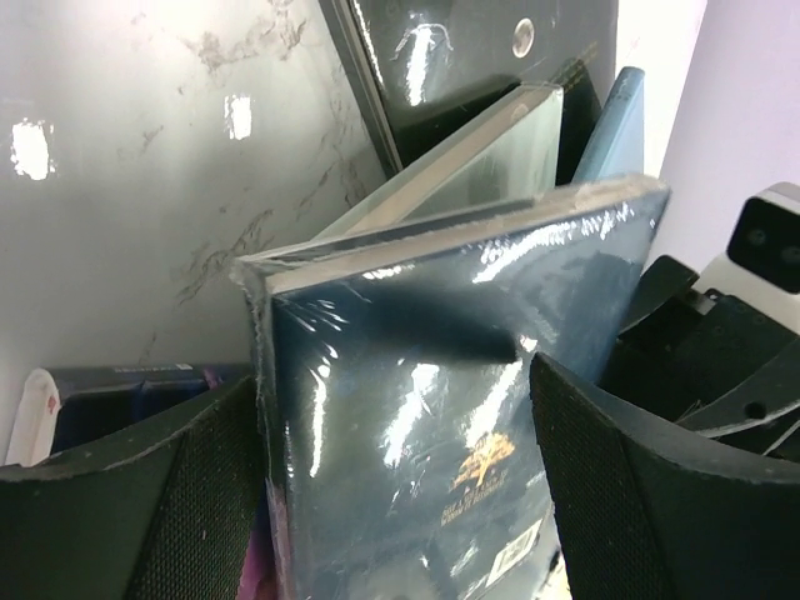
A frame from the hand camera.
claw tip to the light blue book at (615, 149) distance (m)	0.16
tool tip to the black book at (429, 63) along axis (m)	0.09
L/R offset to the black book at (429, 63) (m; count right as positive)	+0.01
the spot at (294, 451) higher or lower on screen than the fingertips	lower
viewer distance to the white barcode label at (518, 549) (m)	0.23
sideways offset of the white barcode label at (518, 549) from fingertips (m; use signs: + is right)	+0.05
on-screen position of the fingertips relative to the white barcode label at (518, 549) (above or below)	above
